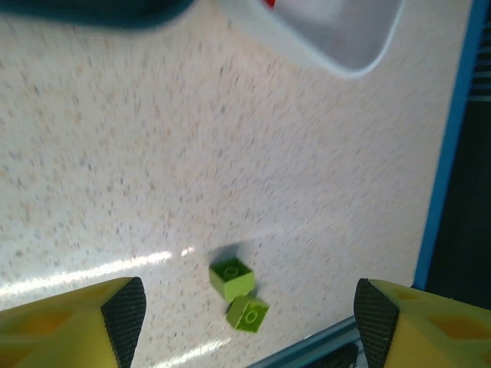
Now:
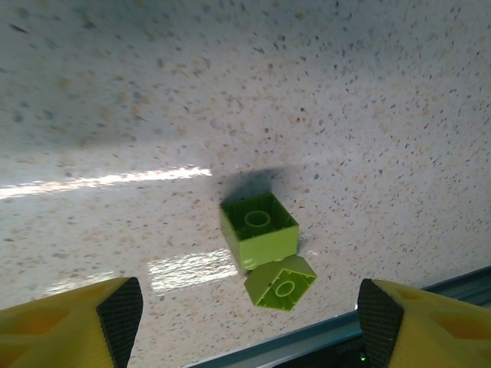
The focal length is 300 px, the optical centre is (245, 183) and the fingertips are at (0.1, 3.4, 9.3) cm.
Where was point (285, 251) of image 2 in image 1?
[248, 288]
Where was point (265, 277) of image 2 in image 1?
[238, 308]
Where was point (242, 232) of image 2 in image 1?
[225, 278]
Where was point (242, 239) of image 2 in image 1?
[225, 281]
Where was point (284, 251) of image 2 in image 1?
[247, 288]
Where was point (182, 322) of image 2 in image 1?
[187, 353]
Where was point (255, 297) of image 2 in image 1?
[234, 323]
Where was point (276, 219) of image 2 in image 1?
[241, 270]
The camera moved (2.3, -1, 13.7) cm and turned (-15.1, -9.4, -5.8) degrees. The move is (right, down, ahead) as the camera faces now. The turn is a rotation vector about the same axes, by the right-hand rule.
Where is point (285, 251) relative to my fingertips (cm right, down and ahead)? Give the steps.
Match in image 1: (248, 288)
Lens distortion: small
Without the rotation = (248, 288) rotated by (15.1, 9.4, 5.8) degrees = (290, 208)
Disparity in y = 208 − 251 = -43 px
Pixels from centre = 208 − 183 = 25 px
Depth = (focal length × move down − pixels from centre × move ahead) / disparity = (300 × (-1) − 25 × 13.7) / (-43) = (-300 − 342.5) / (-43) = -642.5 / (-43) = 14.9 cm
Right of the camera = (x − centre x) × depth / focal length = (285 − 245) × 14.9 / 300 = 2.0 cm
Down from the camera = (y − centre y) × depth / focal length = (251 − 183) × 14.9 / 300 = 3.4 cm
From the fingertips = (right, down, depth) − fingertips = (2.0, 3.4, 14.9) − (0.1, 3.4, 9.3) = (1.9, 0.0, 5.6) cm
Would the fingertips close on that exact spot? no
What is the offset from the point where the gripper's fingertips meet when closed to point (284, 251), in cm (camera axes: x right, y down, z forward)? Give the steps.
Match in image 1: (247, 288)
Lens distortion: small
Without the rotation = (247, 288) rotated by (15.1, 9.4, 5.8) degrees = (289, 208)
Disparity in y = 208 − 251 = -43 px
Pixels from centre = 208 − 183 = 25 px
Depth = (focal length × move down − pixels from centre × move ahead) / disparity = (300 × (-1) − 25 × 13.7) / (-43) = (-300 − 342.5) / (-43) = -642.5 / (-43) = 14.9 cm
Right of the camera = (x − centre x) × depth / focal length = (284 − 245) × 14.9 / 300 = 1.9 cm
Down from the camera = (y − centre y) × depth / focal length = (251 − 183) × 14.9 / 300 = 3.4 cm
From the fingertips = (right, down, depth) − fingertips = (1.9, 3.4, 14.9) − (0.1, 3.4, 9.3) = (1.8, 0.0, 5.6) cm
Would the fingertips close on that exact spot? no
